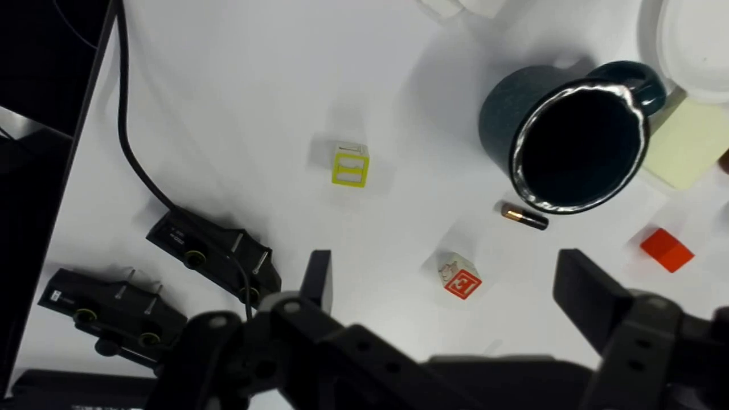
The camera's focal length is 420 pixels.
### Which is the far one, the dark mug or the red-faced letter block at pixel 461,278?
The red-faced letter block

